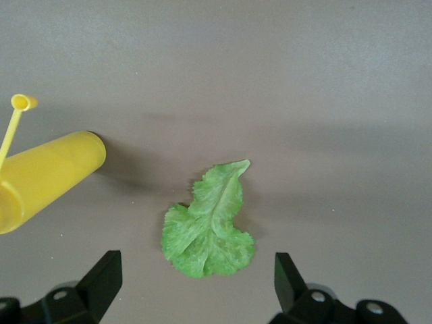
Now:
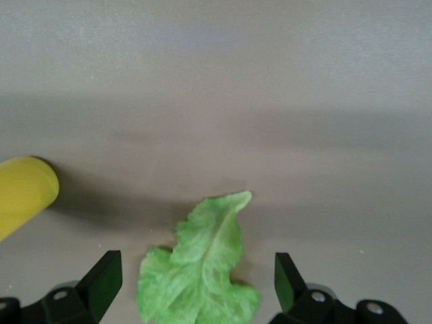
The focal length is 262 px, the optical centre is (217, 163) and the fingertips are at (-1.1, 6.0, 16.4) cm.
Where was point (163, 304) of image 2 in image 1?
[182, 246]
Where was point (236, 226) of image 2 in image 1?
[238, 185]
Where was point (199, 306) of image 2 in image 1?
[208, 251]
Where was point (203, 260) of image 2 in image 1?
[212, 213]
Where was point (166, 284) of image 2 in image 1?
[184, 231]
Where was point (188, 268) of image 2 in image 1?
[200, 220]
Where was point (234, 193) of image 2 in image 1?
[237, 161]
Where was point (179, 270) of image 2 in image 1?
[193, 221]
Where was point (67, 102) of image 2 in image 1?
[116, 91]
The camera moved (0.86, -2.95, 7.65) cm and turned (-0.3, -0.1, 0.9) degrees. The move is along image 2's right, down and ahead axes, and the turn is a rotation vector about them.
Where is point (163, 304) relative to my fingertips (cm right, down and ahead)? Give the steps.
Match in image 1: (182, 246)
Lens distortion: small
Without the rotation = (182, 246) rotated by (0.3, 0.1, -0.9) degrees = (184, 245)
Parallax in y = 245 - 304 = -59 px
Pixels from centre = 245 - 163 = 82 px
Depth = (focal length * move down - pixels from centre * move ahead) / parallax = (262 * (-2.95) - 82 * 7.65) / (-59) = (-772.9 - 627.3) / (-59) = -1400.2 / (-59) = 23.7 cm
Right of the camera = (x - centre x) * depth / focal length = (163 - 217) * 23.7 / 262 = -4.9 cm
Down from the camera = (y - centre y) * depth / focal length = (304 - 163) * 23.7 / 262 = 12.8 cm
From the fingertips = (right, down, depth) - fingertips = (-4.9, 12.8, 23.7) - (-1.1, 6.0, 16.4) = (-3.8, 6.8, 7.3) cm
Between the fingers? no
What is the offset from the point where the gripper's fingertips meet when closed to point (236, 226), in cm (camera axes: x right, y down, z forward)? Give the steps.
Match in image 1: (238, 185)
Lens distortion: small
Without the rotation = (238, 185) rotated by (0.3, 0.1, -0.9) degrees = (239, 183)
Parallax in y = 183 - 226 = -43 px
Pixels from centre = 183 - 163 = 20 px
Depth = (focal length * move down - pixels from centre * move ahead) / parallax = (262 * (-2.95) - 20 * 7.65) / (-43) = (-772.9 - 153) / (-43) = -925.9 / (-43) = 21.5 cm
Right of the camera = (x - centre x) * depth / focal length = (236 - 217) * 21.5 / 262 = 1.6 cm
Down from the camera = (y - centre y) * depth / focal length = (226 - 163) * 21.5 / 262 = 5.2 cm
From the fingertips = (right, down, depth) - fingertips = (1.6, 5.2, 21.5) - (-1.1, 6.0, 16.4) = (2.7, -0.8, 5.1) cm
Between the fingers? no
